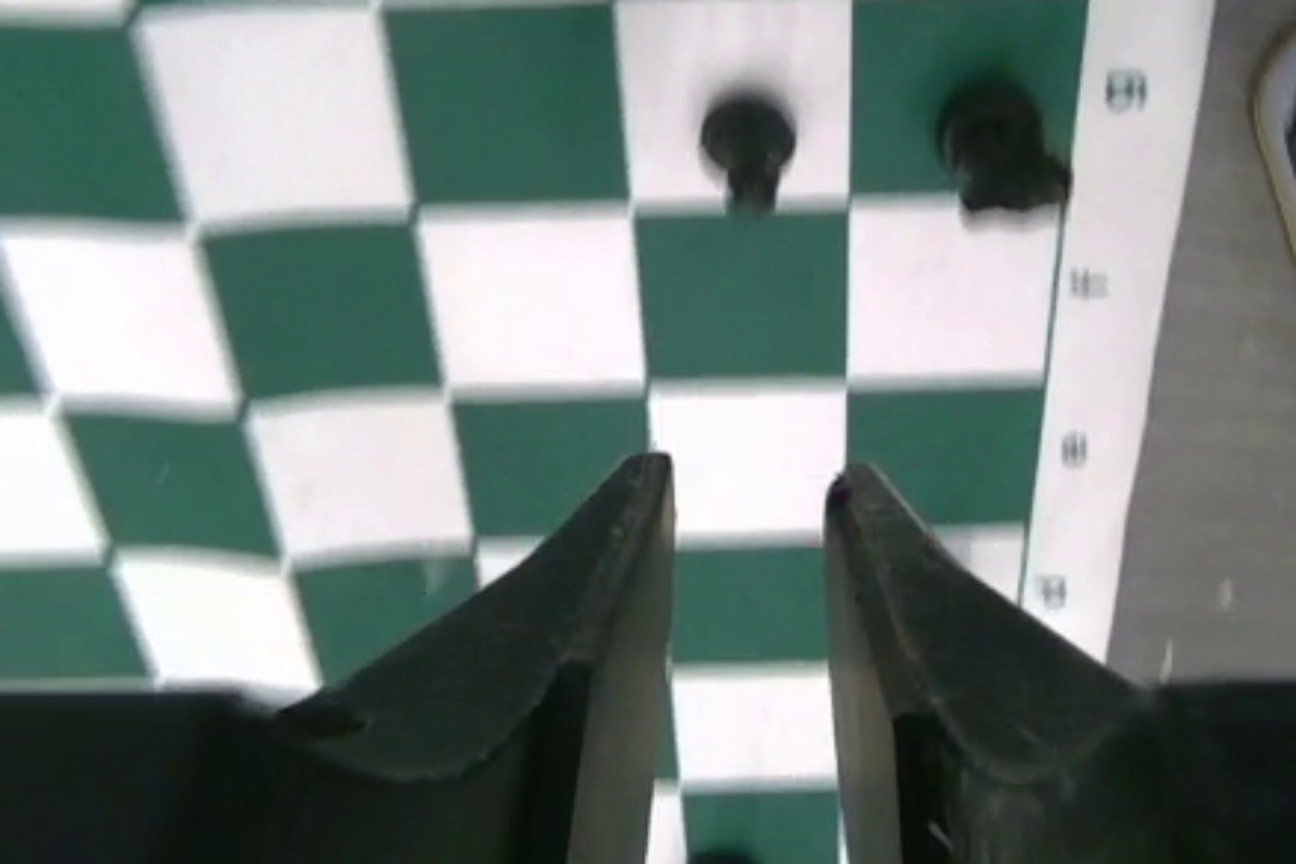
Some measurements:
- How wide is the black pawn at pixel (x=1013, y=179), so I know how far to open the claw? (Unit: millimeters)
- 16 mm
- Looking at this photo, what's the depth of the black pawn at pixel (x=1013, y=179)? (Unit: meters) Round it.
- 0.19 m
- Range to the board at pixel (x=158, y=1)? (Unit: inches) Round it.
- 8 in
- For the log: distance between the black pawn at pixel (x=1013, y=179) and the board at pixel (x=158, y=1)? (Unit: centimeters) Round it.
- 13 cm
